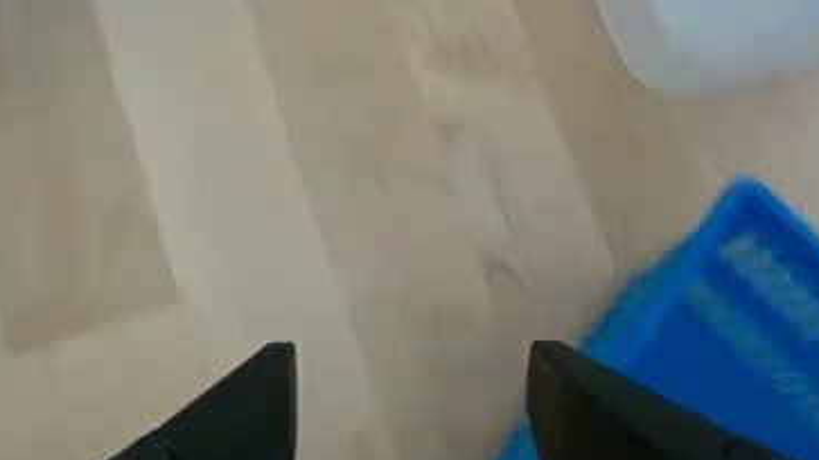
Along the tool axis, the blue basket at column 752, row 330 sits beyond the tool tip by 4.3 in.
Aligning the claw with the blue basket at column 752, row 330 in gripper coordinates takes 4.7 in to the right and 2.0 in down.
